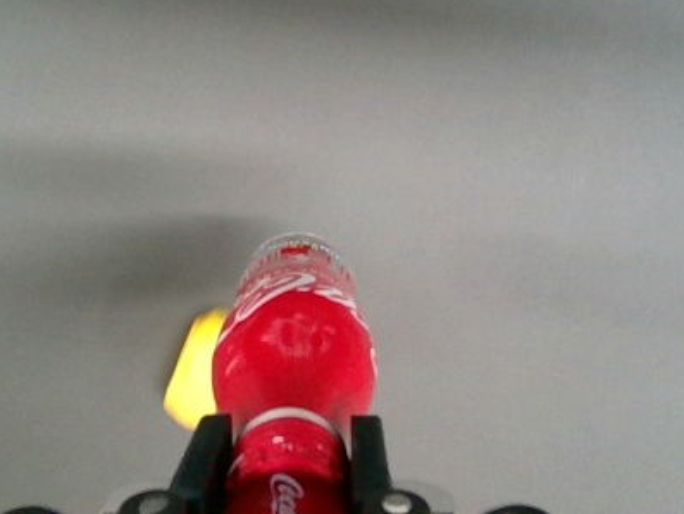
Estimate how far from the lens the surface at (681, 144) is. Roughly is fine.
48 centimetres
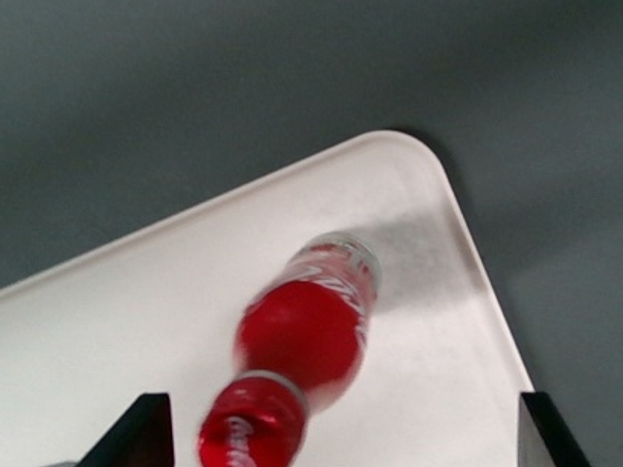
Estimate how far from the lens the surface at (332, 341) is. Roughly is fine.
21 centimetres
